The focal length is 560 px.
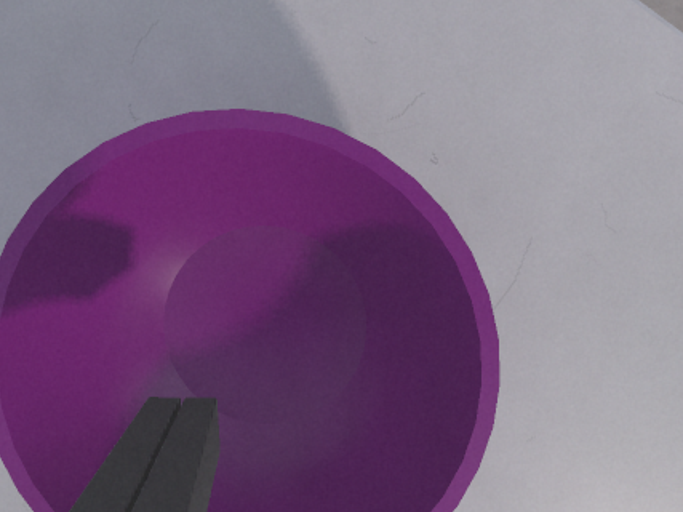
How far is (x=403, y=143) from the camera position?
0.12m

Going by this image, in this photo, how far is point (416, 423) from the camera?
11.0 cm

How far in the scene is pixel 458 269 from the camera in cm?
9.0

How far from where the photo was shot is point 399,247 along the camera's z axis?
10.7 centimetres

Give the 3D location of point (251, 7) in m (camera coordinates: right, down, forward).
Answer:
(-0.019, -0.053, 0.117)

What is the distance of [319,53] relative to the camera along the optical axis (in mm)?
118

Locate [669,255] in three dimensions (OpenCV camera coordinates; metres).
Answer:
(0.073, 0.000, 0.123)

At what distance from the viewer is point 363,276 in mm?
119

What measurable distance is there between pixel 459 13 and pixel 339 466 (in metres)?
0.10

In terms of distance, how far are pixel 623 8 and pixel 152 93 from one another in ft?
0.33

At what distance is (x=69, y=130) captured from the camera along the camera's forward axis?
0.12m

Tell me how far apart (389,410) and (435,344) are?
1.9 cm

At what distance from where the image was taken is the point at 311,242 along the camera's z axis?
12.0cm
